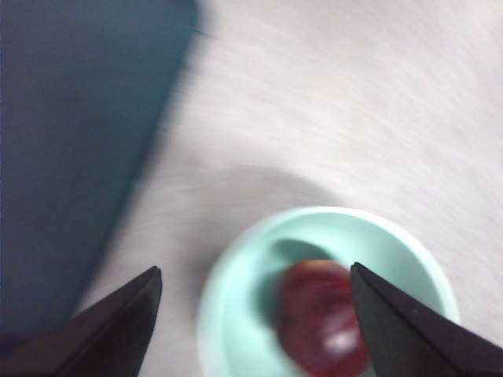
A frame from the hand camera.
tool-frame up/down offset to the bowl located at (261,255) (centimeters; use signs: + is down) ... 5
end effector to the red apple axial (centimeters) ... 3
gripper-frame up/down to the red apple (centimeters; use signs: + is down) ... 4
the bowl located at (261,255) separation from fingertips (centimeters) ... 10
